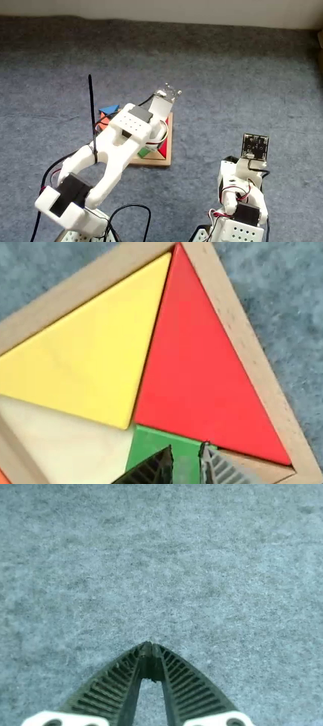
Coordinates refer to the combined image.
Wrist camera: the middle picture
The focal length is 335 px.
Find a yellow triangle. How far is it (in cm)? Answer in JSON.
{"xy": [80, 356], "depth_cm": 13.1}
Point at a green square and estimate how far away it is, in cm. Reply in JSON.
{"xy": [147, 447], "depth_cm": 14.1}
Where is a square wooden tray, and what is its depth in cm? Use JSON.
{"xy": [249, 329], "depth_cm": 12.6}
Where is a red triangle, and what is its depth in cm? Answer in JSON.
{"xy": [197, 372], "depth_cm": 13.1}
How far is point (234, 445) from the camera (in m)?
0.139
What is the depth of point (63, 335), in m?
0.129
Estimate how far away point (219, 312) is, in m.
0.125
